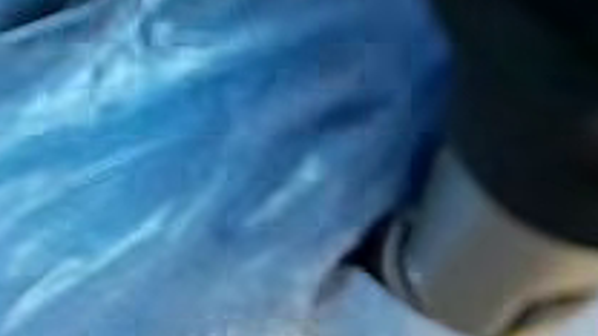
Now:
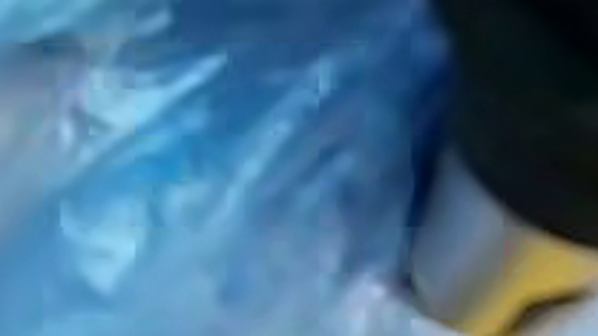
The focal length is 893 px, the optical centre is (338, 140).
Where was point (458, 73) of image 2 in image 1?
on the gripper
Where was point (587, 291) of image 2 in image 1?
on the gripper
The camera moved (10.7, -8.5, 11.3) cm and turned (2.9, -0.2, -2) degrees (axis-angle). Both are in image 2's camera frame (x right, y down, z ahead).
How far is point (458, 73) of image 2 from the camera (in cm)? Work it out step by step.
In image 1: it moves with the camera, so can't triangulate
Depth ≈ 7.7 cm
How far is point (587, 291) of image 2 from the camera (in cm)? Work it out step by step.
In image 1: it moves with the camera, so can't triangulate
Depth ≈ 9.4 cm
